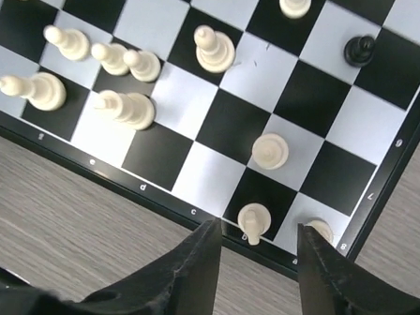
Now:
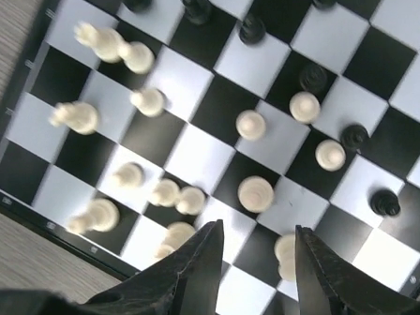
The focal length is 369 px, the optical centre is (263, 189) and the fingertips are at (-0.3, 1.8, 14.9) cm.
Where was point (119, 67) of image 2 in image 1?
out of view
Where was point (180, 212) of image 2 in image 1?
[133, 80]
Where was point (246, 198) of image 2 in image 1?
[204, 56]
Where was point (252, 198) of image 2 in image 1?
[211, 56]
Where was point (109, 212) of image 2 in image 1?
[53, 86]
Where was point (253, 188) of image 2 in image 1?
[212, 45]
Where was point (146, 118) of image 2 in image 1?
out of view
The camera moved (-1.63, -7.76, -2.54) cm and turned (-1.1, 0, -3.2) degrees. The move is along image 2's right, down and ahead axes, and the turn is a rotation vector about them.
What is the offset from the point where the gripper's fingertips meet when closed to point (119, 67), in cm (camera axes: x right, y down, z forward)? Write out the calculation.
In image 1: out of view, so can't triangulate
Estimated depth ≈ 20.9 cm
Right of the camera ≈ -8.3 cm
Down from the camera ≈ -7.0 cm
From the fingertips = (right, down, depth) − fingertips = (-8.3, -7.0, 20.9) − (-0.3, 1.8, 14.9) = (-8.0, -8.8, 6.0) cm
Between the fingers? no
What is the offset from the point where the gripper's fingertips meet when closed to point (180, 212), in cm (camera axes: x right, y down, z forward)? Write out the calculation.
In image 1: (133, 80)
Lens distortion: small
Corrected for the turn = (133, 80) rotated by (1.1, 0, 3.2) degrees = (139, 65)
Disparity in y = 65 − 212 = -147 px
Pixels from centre = 65 − 189 = -124 px
Depth = (focal length × move down − pixels from centre × move ahead) ÷ disparity = (369 × (-7.76) − (-124) × (-2.54)) ÷ (-147) = (-2863.44 − 314.96) ÷ (-147) = -3178.4 ÷ (-147) = 21.6 cm
Right of the camera = (x − centre x) × depth ÷ focal length = (180 − 263) × 21.6 ÷ 369 = -4.9 cm
Down from the camera = (y − centre y) × depth ÷ focal length = (212 − 189) × 21.6 ÷ 369 = 1.3 cm
From the fingertips = (right, down, depth) − fingertips = (-4.9, 1.3, 21.6) − (-0.3, 1.8, 14.9) = (-4.6, -0.5, 6.7) cm
Between the fingers? no
